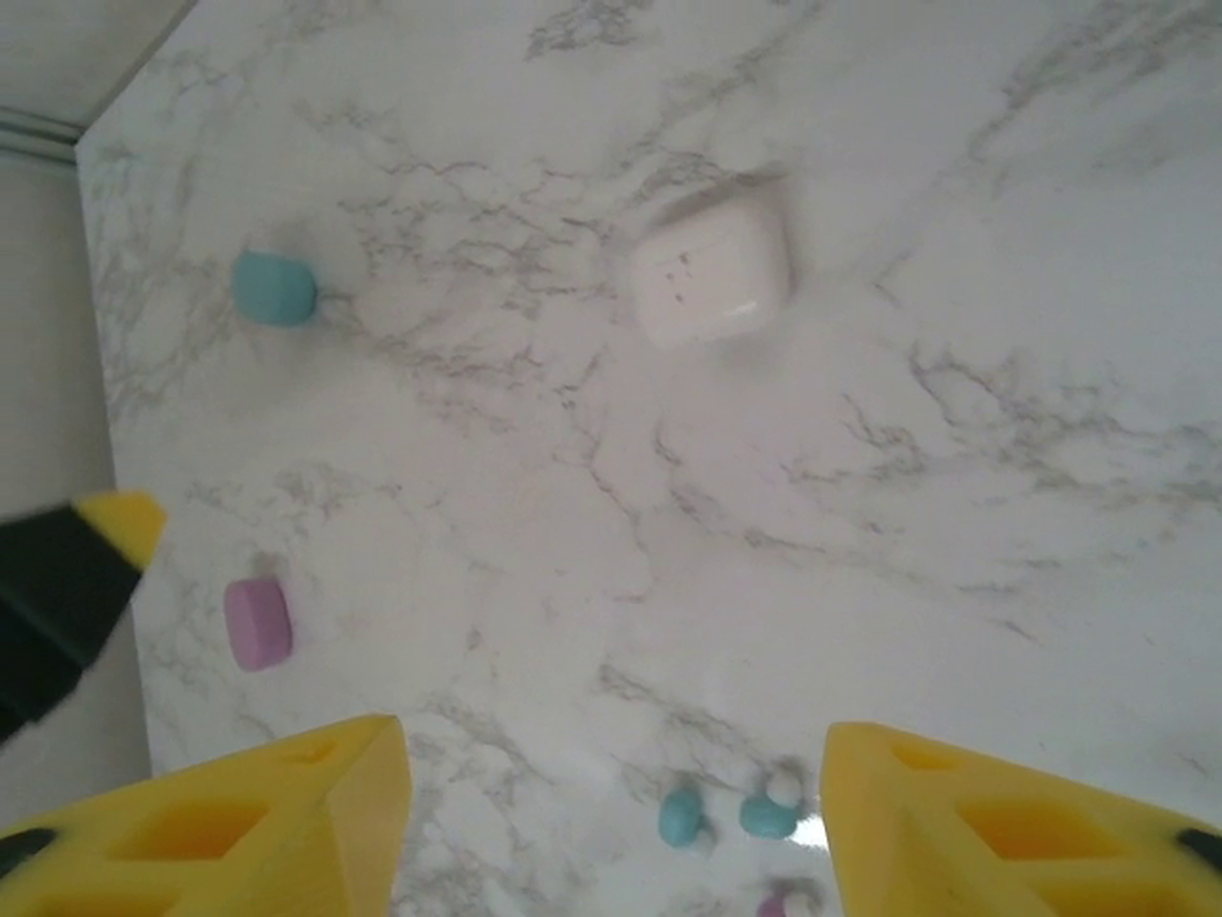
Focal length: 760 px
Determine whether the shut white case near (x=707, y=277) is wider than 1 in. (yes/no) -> Yes
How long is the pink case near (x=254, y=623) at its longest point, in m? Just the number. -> 0.057
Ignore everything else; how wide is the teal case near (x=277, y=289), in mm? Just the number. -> 38
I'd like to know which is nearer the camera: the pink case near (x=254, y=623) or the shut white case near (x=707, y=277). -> shut white case
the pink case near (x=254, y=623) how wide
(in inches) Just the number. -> 1.5
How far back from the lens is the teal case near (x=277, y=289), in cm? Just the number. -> 42.2
